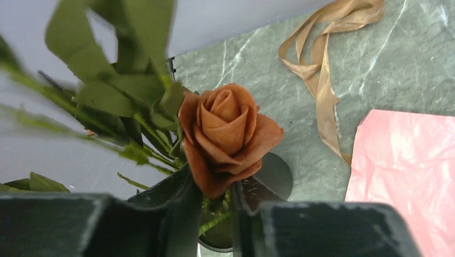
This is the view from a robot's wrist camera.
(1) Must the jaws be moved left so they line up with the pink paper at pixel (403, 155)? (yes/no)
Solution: No.
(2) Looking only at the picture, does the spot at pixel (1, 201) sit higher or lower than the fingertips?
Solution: The spot at pixel (1, 201) is lower in the picture.
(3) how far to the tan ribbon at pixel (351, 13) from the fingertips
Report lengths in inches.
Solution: Roughly 13.8 inches.
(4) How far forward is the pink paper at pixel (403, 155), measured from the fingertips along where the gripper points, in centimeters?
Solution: 10.0 centimeters along the approach axis.
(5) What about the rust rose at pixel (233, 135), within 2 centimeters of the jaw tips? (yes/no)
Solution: No.
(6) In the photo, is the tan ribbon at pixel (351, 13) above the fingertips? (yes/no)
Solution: Yes.
